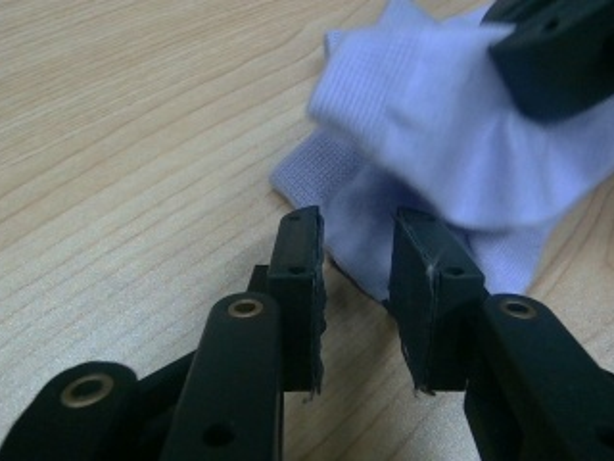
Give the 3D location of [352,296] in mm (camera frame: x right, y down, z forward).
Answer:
(11, 17, 104)

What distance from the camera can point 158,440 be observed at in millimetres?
61

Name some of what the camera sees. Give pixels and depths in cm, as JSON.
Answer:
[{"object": "sock", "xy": [430, 135], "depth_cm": 7.7}]

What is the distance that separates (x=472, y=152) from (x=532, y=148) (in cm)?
1.2

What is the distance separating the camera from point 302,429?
96 millimetres

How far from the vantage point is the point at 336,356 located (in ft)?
0.339

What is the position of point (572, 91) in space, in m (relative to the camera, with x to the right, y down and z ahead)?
(0.049, -0.025, 0.074)

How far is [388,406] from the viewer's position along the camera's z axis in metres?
0.098

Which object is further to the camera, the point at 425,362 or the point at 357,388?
the point at 357,388

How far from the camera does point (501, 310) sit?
65mm

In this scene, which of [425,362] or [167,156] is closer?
[425,362]

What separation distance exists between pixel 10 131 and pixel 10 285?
0.053 m

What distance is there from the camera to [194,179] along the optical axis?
0.411 ft

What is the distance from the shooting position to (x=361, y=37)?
0.078m

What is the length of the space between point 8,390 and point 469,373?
102 mm

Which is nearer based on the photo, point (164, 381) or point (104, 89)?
point (164, 381)

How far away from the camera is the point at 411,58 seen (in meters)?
0.076

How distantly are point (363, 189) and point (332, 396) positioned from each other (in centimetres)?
5.1
